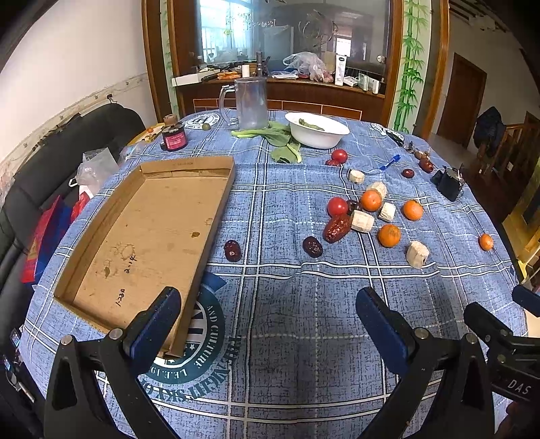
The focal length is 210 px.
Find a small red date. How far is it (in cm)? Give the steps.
Position in the image: (338, 226)
Edge pixels: (329, 220), (345, 235)
Size in the image = sqrt((345 - 329)**2 + (235 - 220)**2) = 22 px
Physical size ~ 2.8 cm
Distance = focal length * physical size / size in the image = 210 * 2.8 / 22 = 26.7 cm
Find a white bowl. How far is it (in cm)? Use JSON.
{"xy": [327, 139], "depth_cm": 40.1}
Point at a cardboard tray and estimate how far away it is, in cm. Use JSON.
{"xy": [149, 239], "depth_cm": 25.5}
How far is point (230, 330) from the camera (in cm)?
18.2
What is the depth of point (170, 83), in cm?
112.4
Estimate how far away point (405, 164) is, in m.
0.411
